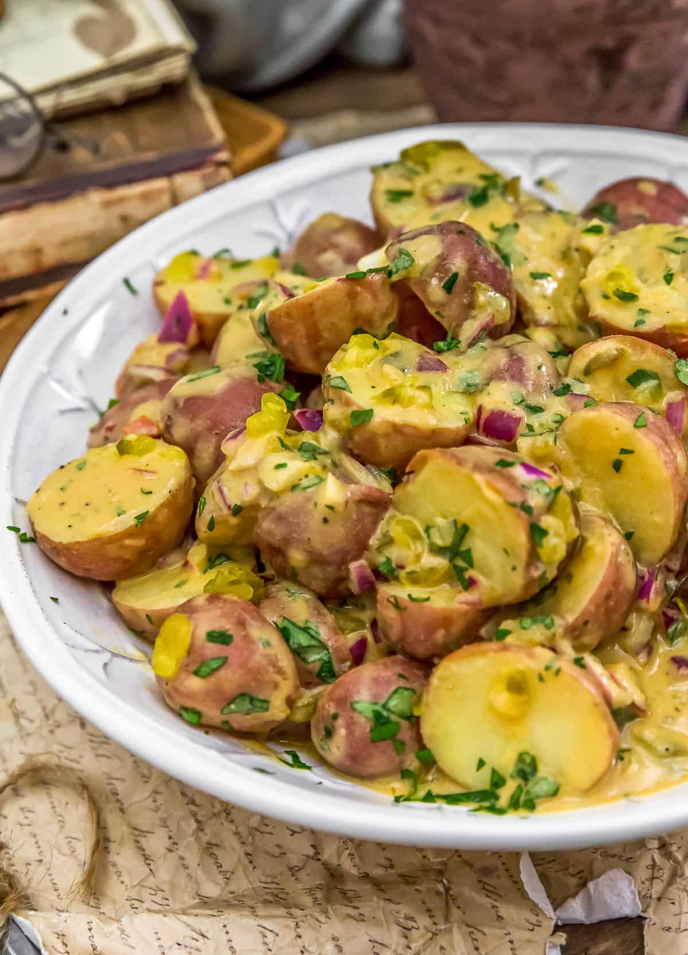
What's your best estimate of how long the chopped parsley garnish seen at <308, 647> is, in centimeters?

Around 2.1 cm

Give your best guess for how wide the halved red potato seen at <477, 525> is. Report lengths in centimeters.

Around 4.8 cm

